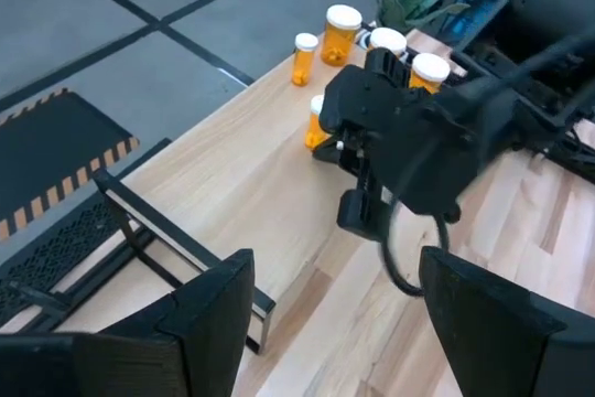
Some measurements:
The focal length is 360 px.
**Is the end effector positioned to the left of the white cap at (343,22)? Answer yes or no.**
yes

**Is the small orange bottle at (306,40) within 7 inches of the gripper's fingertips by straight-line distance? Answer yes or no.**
no

